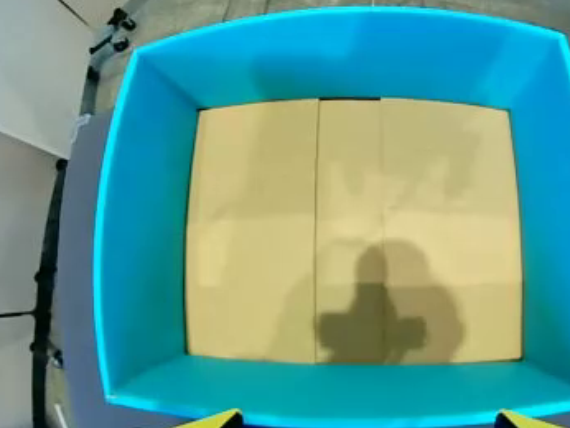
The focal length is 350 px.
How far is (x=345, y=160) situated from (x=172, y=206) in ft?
0.60

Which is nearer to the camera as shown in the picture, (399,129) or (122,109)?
(122,109)

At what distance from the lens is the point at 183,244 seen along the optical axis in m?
0.38

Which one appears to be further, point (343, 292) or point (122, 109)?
point (343, 292)

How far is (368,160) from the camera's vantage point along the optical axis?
1.133ft

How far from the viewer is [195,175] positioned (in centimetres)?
39.0

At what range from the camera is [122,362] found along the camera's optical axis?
0.809ft

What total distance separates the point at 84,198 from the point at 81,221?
0.03m

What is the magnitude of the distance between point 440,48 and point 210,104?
0.25 meters

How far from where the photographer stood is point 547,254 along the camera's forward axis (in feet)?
0.78

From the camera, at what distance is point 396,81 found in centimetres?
32.0

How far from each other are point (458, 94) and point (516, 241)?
16.7cm

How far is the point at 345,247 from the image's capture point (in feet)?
1.10

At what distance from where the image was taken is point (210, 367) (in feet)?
1.00

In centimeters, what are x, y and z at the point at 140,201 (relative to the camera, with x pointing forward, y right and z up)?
(30.3, -13.4, 1.6)

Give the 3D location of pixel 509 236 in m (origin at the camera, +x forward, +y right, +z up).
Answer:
(0.296, 0.222, -0.015)

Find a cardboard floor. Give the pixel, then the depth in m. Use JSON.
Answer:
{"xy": [356, 227], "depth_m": 0.335}

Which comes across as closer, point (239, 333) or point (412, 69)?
point (412, 69)
